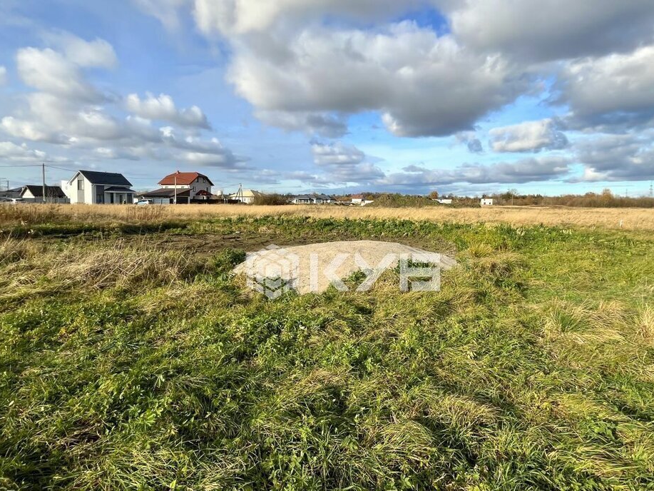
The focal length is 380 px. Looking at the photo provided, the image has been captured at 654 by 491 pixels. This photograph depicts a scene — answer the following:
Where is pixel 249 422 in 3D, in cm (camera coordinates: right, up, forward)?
(-54, -124, 266)

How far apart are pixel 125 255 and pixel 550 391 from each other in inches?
270

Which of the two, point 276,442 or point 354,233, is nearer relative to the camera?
point 276,442

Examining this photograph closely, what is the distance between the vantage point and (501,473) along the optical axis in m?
2.19

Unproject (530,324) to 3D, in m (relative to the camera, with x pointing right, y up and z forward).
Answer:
(2.63, -1.02, 4.76)

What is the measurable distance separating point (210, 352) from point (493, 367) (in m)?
2.75

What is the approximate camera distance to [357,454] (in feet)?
7.72

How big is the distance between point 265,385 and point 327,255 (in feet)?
15.1

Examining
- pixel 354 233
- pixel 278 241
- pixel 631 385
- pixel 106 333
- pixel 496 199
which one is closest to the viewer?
pixel 631 385

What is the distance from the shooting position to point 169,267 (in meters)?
6.98

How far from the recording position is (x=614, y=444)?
95.2 inches

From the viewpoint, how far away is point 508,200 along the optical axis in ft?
239

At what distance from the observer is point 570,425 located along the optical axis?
2647 mm

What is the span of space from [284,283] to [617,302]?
5.07 m

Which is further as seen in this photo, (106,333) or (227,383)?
(106,333)

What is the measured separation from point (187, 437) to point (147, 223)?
16.2m

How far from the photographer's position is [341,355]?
12.2ft

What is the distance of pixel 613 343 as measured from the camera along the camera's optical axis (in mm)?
4131

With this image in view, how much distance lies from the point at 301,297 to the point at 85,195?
56126 millimetres

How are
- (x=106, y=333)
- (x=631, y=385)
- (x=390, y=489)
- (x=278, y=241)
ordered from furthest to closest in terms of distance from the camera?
(x=278, y=241) → (x=106, y=333) → (x=631, y=385) → (x=390, y=489)

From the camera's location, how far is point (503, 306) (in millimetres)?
5591

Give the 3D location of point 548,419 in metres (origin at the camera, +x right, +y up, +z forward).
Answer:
(1.63, -1.28, 2.71)

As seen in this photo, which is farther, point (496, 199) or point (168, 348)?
point (496, 199)
